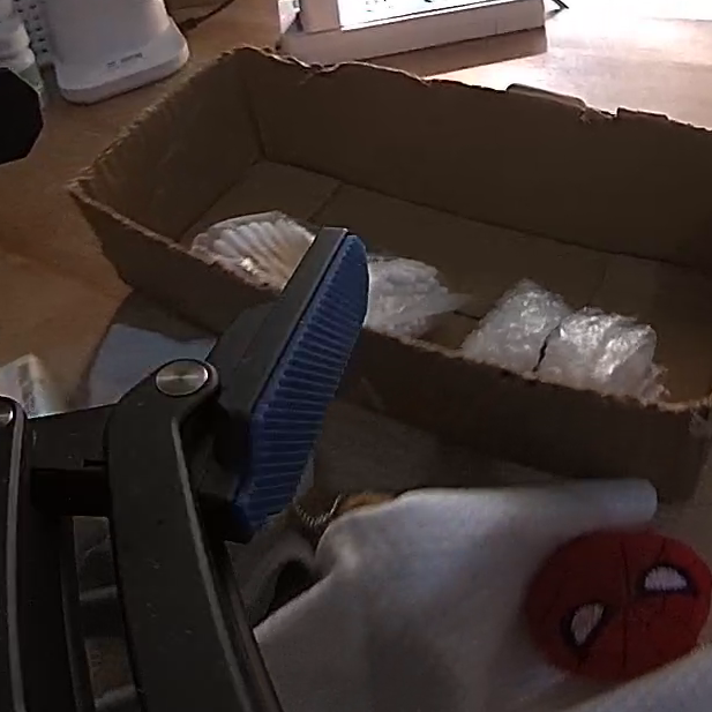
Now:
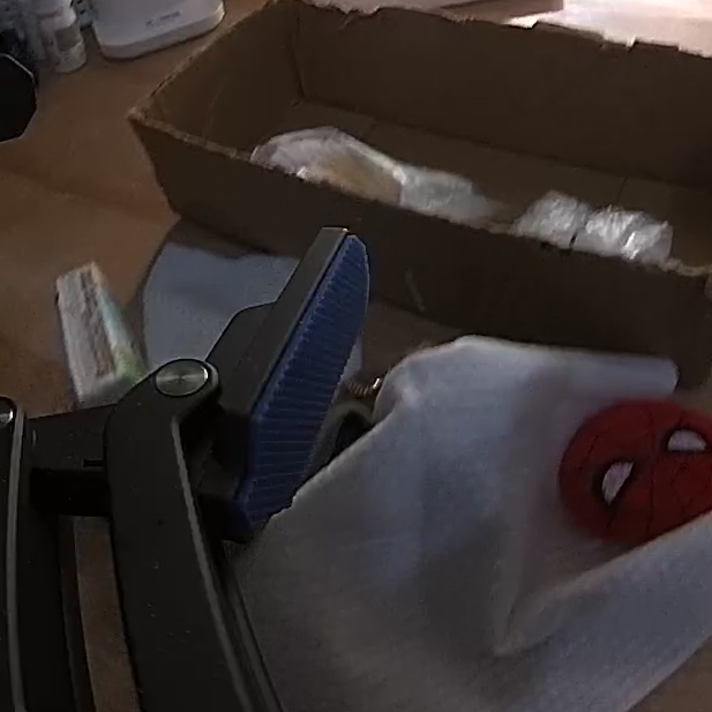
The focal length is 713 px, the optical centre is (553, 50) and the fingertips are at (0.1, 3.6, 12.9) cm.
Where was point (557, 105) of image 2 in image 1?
[533, 178]
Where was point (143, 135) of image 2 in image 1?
[84, 210]
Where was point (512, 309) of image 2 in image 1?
[478, 424]
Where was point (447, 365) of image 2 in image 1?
[390, 524]
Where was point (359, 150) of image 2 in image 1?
[308, 240]
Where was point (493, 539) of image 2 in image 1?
[449, 693]
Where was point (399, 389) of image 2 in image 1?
[337, 549]
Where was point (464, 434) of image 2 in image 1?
[412, 593]
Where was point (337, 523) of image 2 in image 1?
[287, 671]
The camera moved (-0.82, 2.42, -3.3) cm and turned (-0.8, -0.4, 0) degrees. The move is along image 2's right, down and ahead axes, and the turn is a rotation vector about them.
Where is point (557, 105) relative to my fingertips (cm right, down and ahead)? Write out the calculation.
In image 1: (533, 178)
Lens distortion: small
Without the rotation = (533, 178) rotated by (0.8, 0.4, 0) degrees = (538, 168)
Parallax in y = 168 - 105 = 63 px
Pixels from centre = 168 - 50 = 118 px
Depth = (focal length * move down - pixels from centre * move ahead) / parallax = (713 * 2.42 - 118 * (-3.3)) / 63 = (1725.46 - (-389.4)) / 63 = 2114.86 / 63 = 33.6 cm
Right of the camera = (x - centre x) * depth / focal length = (557 - 553) * 33.6 / 713 = 0.2 cm
Down from the camera = (y - centre y) * depth / focal length = (105 - 50) * 33.6 / 713 = 2.6 cm
From the fingertips = (right, down, depth) - fingertips = (0.2, 2.6, 33.6) - (0.1, 3.6, 12.9) = (0.1, -1.0, 20.7) cm
If I closed now, would that point be between the fingertips? no
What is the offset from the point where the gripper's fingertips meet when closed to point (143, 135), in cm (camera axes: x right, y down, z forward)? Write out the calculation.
In image 1: (84, 210)
Lens distortion: too large to triangulate
Estimated depth ~ 27.3 cm
Right of the camera ~ -17.9 cm
Down from the camera ~ 3.7 cm
From the fingertips = (right, down, depth) - fingertips = (-17.9, 3.7, 27.3) - (0.1, 3.6, 12.9) = (-18.0, 0.1, 14.4) cm
If I closed now, would that point be between the fingertips? no
